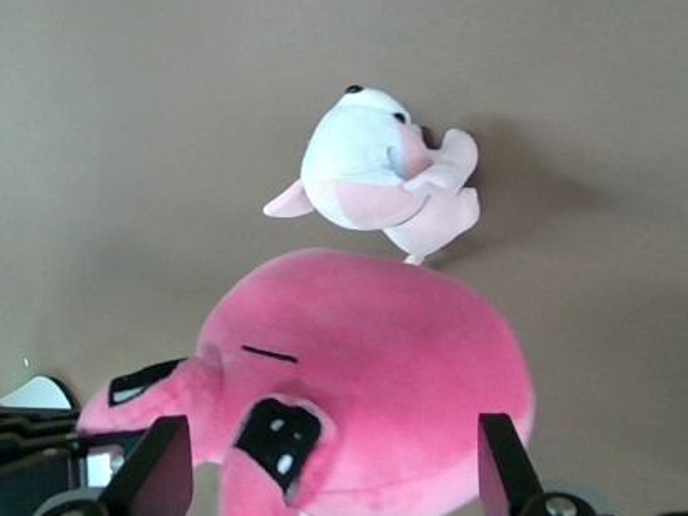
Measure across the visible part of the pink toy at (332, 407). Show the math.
True span ≈ 15.8 cm
Edge pixels: (220, 496), (476, 295)
Span in pixels = sqrt((476 - 220)^2 + (496 - 295)^2) = 325 px
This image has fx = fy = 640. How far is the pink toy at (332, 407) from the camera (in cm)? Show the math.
Depth = focal length * true span / span in pixels = 640 * 15.8 / 325 = 31.1 cm
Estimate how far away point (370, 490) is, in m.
0.274
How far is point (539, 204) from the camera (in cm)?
58.0
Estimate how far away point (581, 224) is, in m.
0.563
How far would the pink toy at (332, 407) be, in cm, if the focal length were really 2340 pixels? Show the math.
Depth = focal length * true span / span in pixels = 2340 * 15.8 / 325 = 113.8 cm
